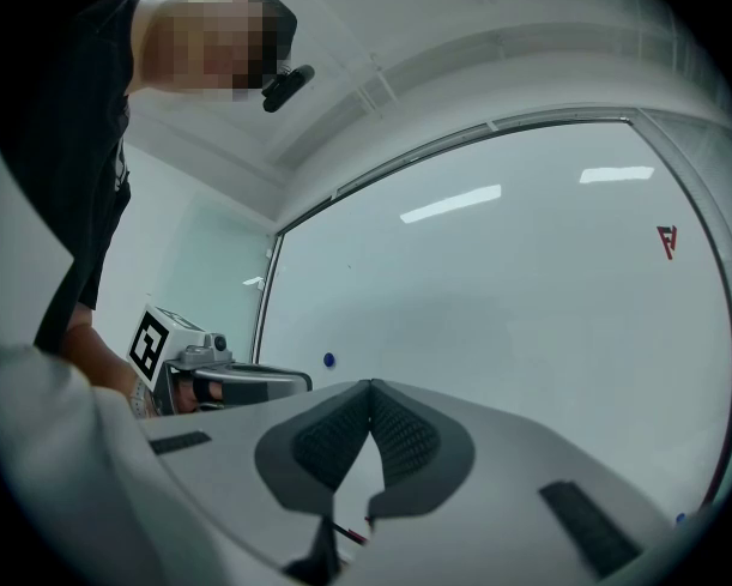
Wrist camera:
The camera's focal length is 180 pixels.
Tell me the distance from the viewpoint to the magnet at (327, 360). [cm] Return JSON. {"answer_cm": 37.8}
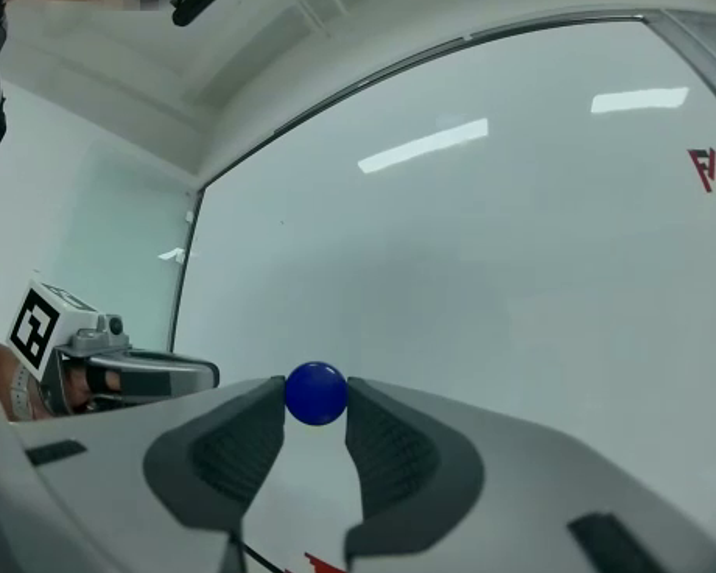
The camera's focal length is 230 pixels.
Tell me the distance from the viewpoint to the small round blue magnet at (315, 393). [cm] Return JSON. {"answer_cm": 11.2}
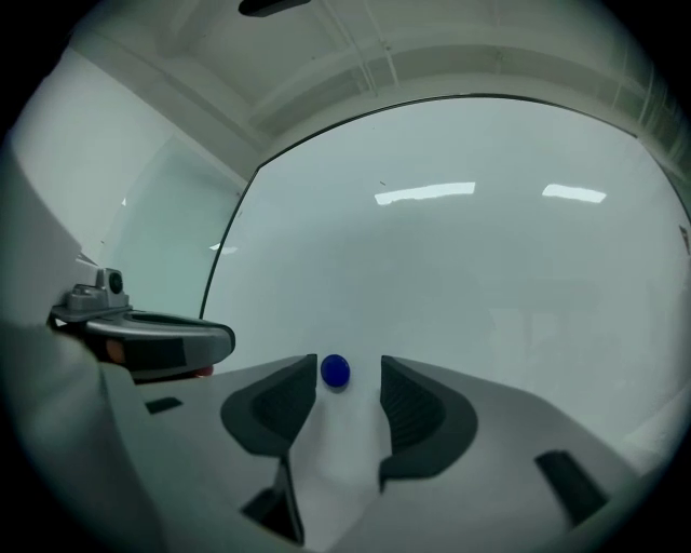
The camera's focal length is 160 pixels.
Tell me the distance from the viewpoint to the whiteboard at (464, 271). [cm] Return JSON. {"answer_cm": 12.0}
